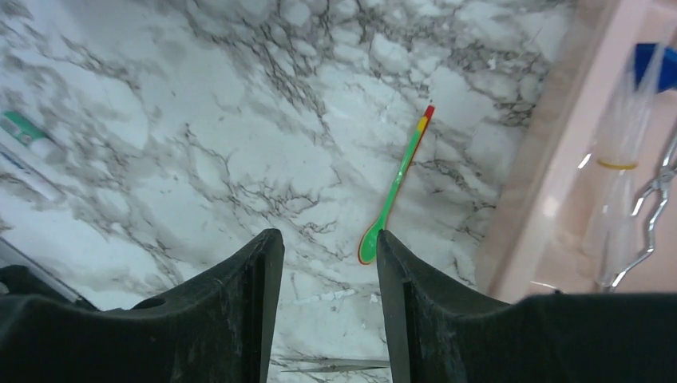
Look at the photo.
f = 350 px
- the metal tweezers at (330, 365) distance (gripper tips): 22.3 cm.
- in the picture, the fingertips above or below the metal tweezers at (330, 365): Above.
